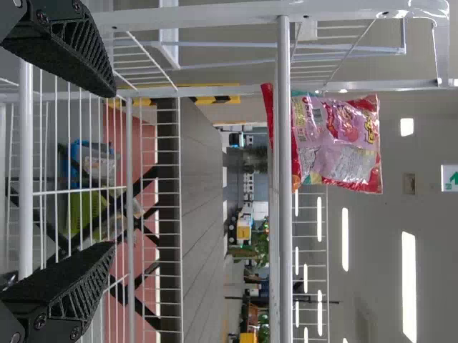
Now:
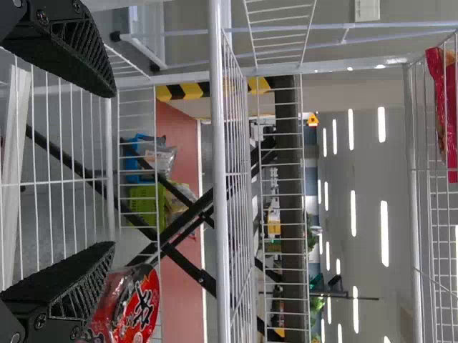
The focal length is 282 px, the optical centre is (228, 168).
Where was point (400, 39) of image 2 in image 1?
[358, 59]
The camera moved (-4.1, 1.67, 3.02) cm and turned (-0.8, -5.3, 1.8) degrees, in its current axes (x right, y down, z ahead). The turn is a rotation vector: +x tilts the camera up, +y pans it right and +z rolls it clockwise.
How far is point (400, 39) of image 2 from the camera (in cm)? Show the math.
In image 1: (358, 59)
Lens distortion: small
Corrected for the turn = (358, 59) rotated by (0.8, 5.3, -1.8) degrees = (388, 44)
Disparity in x = 388 − 400 = -12 px
Pixels from centre = 388 − 228 = 160 px
Depth = (focal length × move right − pixels from centre × move ahead) ÷ disparity = (282 × (-4.1) − 160 × 3.02) ÷ (-12) = (-1156.2 − 483.2) ÷ (-12) = -1639.4 ÷ (-12) = 136.6 cm
